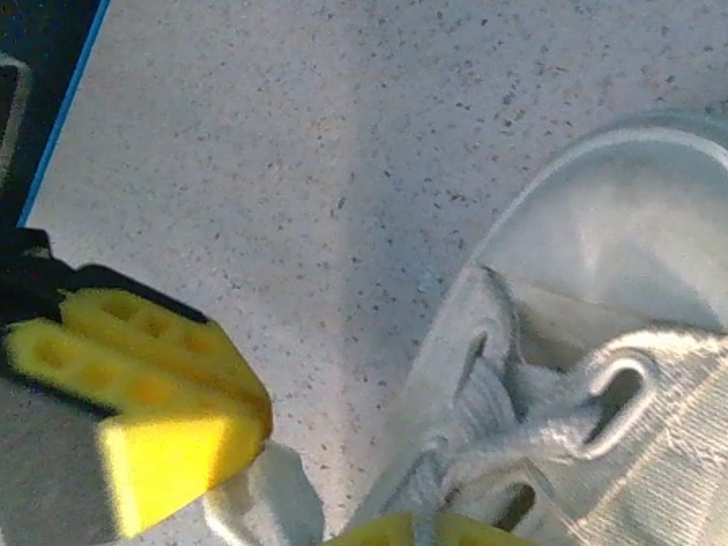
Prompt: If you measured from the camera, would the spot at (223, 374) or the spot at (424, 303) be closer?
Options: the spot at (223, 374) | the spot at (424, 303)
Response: the spot at (223, 374)

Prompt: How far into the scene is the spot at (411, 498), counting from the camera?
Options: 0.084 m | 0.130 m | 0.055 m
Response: 0.130 m

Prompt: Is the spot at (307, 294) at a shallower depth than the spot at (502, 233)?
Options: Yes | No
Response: No

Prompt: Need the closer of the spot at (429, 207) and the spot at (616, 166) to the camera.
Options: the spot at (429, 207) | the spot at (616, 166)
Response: the spot at (616, 166)

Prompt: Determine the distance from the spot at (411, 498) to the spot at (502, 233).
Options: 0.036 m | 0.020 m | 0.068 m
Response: 0.068 m

